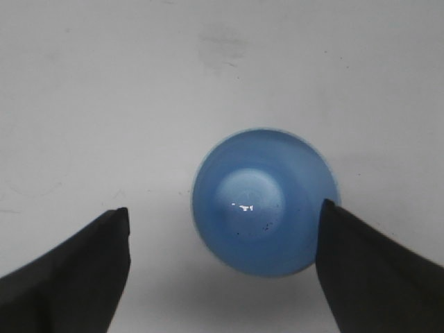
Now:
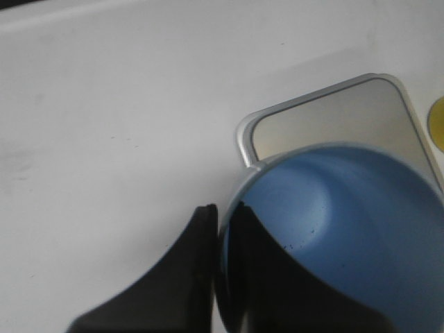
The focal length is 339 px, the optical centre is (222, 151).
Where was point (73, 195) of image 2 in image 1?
[274, 96]
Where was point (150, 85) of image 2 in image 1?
[375, 10]
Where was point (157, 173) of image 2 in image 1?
[363, 99]
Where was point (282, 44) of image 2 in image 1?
out of view
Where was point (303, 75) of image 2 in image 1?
out of view
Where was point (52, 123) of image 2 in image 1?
[271, 21]
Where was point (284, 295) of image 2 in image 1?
on the gripper
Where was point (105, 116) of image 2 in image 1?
[323, 29]
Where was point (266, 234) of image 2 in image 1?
on the gripper
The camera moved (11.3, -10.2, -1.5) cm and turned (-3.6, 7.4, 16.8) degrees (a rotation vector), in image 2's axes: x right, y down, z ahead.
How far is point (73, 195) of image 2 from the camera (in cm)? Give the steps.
Match in image 1: (274, 96)
Lens distortion: small
Without the rotation = (274, 96) rotated by (3.6, -7.4, -16.8) degrees = (210, 68)
Disparity in x = 210 − 73 = 137 px
Pixels from centre = 210 − 222 = -12 px
Depth = (focal length × move right − pixels from centre × move ahead) / disparity = (339 × 11.3 − (-12) × (-1.5)) / 137 = (3830.7 − 18) / 137 = 3812.7 / 137 = 27.8 cm
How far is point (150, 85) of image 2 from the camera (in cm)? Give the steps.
Match in image 1: (375, 10)
Lens distortion: small
Without the rotation = (375, 10) rotated by (3.6, -7.4, -16.8) degrees = (281, -41)
Disparity in x = 281 − 150 = 131 px
Pixels from centre = 281 − 222 = 59 px
Depth = (focal length × move right − pixels from centre × move ahead) / disparity = (339 × 11.3 − 59 × (-1.5)) / 131 = (3830.7 − (-88.5)) / 131 = 3919.2 / 131 = 29.9 cm
